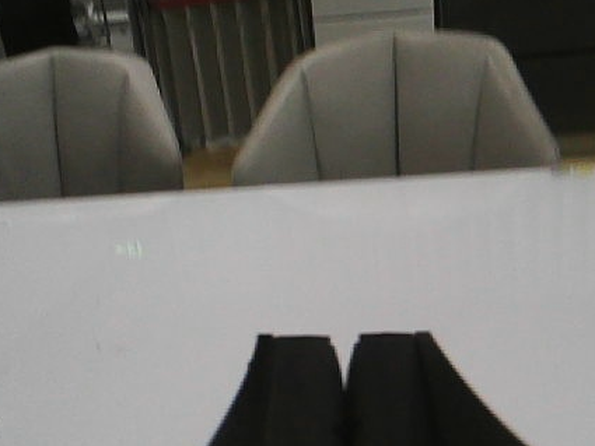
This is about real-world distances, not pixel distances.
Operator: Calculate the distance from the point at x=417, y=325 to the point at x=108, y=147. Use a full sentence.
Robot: From the point at x=417, y=325 to the point at x=108, y=147 it is 79.6cm.
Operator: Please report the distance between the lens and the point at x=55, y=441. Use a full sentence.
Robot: From where the picture was taken, the point at x=55, y=441 is about 47.8cm away.
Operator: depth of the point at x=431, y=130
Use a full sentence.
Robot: Seen from the camera, the point at x=431, y=130 lies at a depth of 101.7cm.
